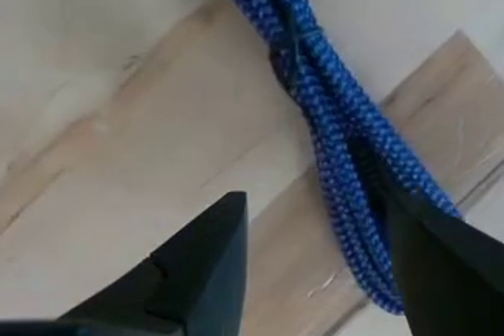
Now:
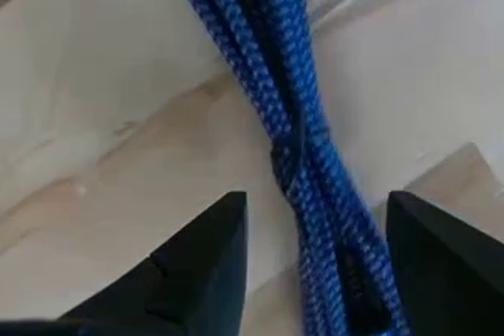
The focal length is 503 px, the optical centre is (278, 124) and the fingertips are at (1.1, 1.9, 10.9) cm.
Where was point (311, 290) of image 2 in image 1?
[333, 191]
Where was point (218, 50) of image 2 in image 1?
out of view
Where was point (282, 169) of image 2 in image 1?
[282, 70]
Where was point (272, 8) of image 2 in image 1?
out of view
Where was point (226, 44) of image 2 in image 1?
out of view
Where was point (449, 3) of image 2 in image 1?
out of view
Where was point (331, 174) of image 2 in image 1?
[329, 67]
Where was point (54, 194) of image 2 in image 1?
[77, 134]
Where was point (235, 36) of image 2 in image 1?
out of view
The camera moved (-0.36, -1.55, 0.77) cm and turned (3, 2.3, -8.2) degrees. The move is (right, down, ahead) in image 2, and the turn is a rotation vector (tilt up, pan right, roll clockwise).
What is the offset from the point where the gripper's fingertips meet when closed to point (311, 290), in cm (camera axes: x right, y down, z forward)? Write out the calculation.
In image 1: (333, 191)
Lens distortion: small
Corrected for the turn = (333, 191) rotated by (-3, -2.3, 8.2) degrees = (301, 223)
Shift in y = 223 - 290 = -67 px
Pixels from centre = 223 - 124 = 99 px
Depth = (focal length × move down - pixels from centre × move ahead) / shift = (503 × (-1.55) - 99 × 0.77) / (-67) = (-779.65 - 76.23) / (-67) = -855.88 / (-67) = 12.8 cm
Right of the camera = (x - centre x) × depth / focal length = (311 - 278) × 12.8 / 503 = 0.8 cm
Down from the camera = (y - centre y) × depth / focal length = (290 - 124) × 12.8 / 503 = 4.2 cm
Offset = (right, down, depth) - fingertips = (0.8, 4.2, 12.8) - (1.1, 1.9, 10.9) = (-0.3, 2.3, 1.9) cm
Would the fingertips close on that exact spot? no
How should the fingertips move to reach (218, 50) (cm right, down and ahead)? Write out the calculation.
In image 1: out of view, so can't triangulate
Depth ≈ 11.5 cm
Right of the camera = (x - centre x) × depth / focal length = (218 - 278) × 11.5 / 503 = -1.4 cm
Down from the camera = (y - centre y) × depth / focal length = (50 - 124) × 11.5 / 503 = -1.7 cm
Offset = (right, down, depth) - fingertips = (-1.4, -1.7, 11.5) - (1.1, 1.9, 10.9) = (-2.5, -3.6, 0.6) cm
Would the fingertips close on that exact spot? no
